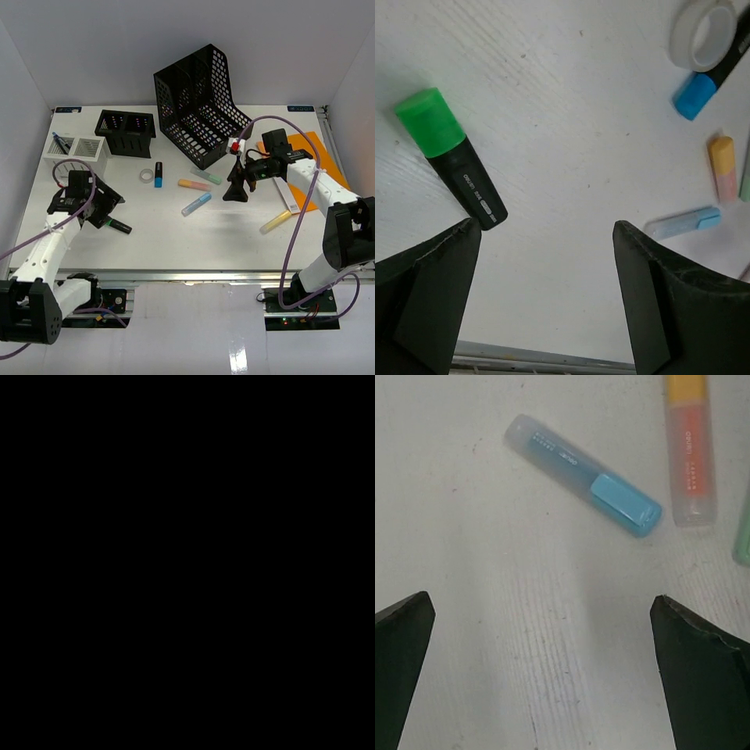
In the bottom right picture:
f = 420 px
1. What's the sideways correction so the jaws line up with the blue highlighter seen at (x=583, y=489)?
a. right 2.1cm
b. left 2.1cm
a. right 2.1cm
2. depth from camera for the blue highlighter seen at (x=583, y=489)
a. 27.0cm
b. 41.9cm
a. 27.0cm
